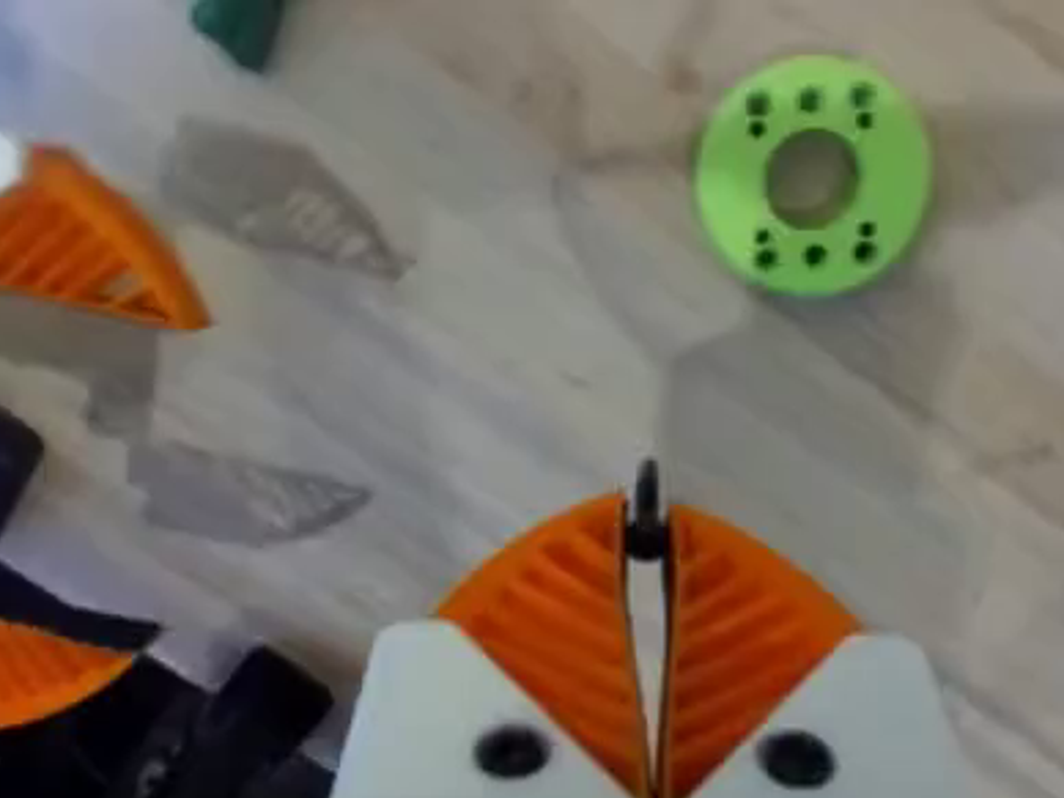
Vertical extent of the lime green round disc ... 2.2 cm.
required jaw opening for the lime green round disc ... 8.8 cm.
